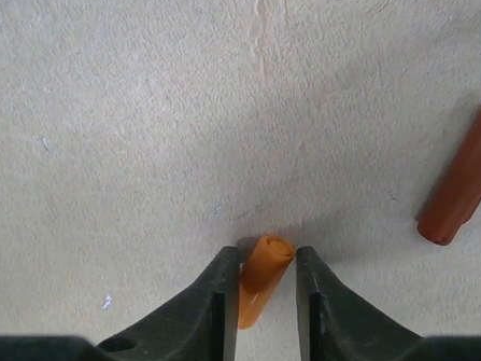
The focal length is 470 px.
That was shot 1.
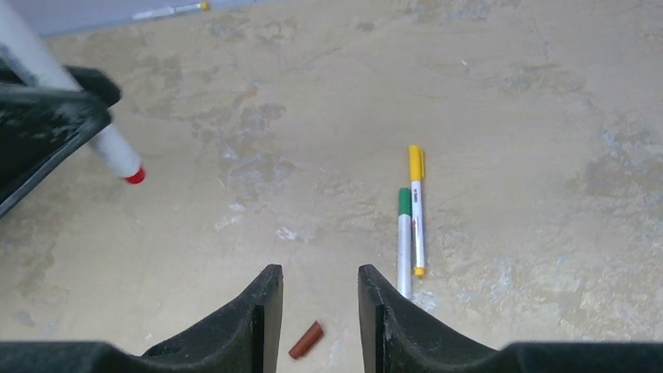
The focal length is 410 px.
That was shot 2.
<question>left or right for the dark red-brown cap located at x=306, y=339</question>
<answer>left</answer>
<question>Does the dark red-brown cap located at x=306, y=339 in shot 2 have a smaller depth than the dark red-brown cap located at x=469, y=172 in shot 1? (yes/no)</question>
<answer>No</answer>
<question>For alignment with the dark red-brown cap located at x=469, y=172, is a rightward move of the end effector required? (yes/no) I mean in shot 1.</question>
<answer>Yes</answer>
